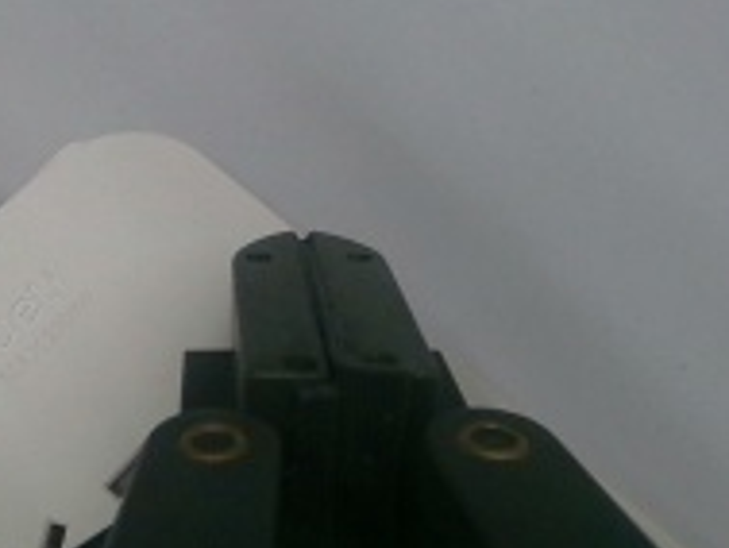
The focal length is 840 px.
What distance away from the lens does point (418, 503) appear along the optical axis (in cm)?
7.3

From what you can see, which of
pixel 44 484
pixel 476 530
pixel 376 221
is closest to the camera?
pixel 476 530

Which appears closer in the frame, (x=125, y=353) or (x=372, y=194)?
(x=125, y=353)

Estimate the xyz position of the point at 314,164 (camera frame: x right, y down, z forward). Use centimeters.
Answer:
(-1.0, -2.1, 15.7)

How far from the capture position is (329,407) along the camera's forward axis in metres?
0.07

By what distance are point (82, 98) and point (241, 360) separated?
0.10 meters

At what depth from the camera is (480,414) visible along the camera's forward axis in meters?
0.08

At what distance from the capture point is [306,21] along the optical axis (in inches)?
6.57

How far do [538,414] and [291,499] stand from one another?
8.2 centimetres

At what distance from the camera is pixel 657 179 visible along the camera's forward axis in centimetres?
16.7

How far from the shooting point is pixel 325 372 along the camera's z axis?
0.249ft

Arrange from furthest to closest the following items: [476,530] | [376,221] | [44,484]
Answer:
1. [376,221]
2. [44,484]
3. [476,530]

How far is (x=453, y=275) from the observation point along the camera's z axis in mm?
154

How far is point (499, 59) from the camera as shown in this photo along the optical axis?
17.0 centimetres

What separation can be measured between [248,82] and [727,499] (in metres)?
0.11

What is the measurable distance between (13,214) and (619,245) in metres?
0.11

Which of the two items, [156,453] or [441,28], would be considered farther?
[441,28]

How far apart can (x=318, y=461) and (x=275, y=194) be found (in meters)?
0.09

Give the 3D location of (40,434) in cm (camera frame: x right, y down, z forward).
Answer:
(-4.2, 2.1, 10.3)

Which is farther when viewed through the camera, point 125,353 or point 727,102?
point 727,102

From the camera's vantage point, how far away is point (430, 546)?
0.07 meters

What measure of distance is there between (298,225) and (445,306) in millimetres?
29

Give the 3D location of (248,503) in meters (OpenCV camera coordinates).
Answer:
(-0.009, 0.017, 0.063)
